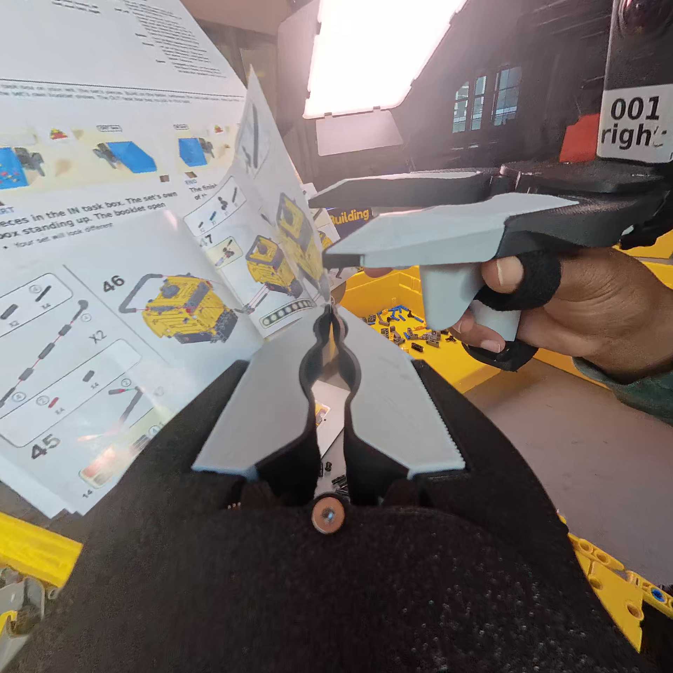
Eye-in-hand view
How far into the scene is the spot at pixel (x=302, y=662), counting from the camera in mm?
Answer: 37
Do you think the spot at pixel (x=597, y=7) or the spot at pixel (x=573, y=480) is closer to the camera?
Answer: spot at pixel (x=573, y=480)
In this picture, how far from the camera is the spot at pixel (x=459, y=31) in mm?
Answer: 420
What is the distance between the camera and the spot at pixel (x=502, y=74) in mm?
Answer: 3487
